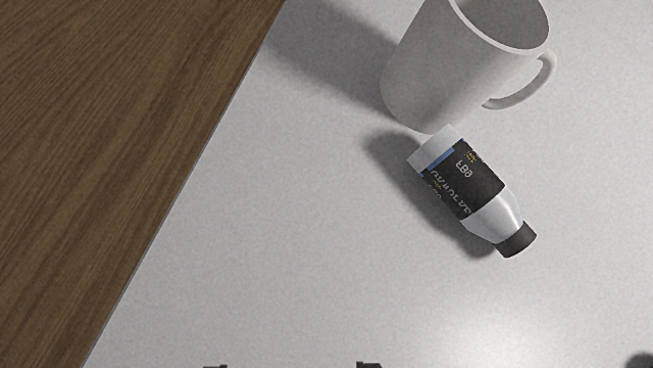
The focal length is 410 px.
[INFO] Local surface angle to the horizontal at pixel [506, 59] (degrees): 89 deg
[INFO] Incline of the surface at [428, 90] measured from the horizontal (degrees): 88 deg
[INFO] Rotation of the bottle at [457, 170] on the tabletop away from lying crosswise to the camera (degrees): 48 deg
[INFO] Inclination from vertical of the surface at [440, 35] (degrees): 1 deg
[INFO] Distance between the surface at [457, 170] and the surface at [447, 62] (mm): 78 mm
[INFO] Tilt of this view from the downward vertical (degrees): 31 deg
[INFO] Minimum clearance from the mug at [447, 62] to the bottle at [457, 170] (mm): 8 mm
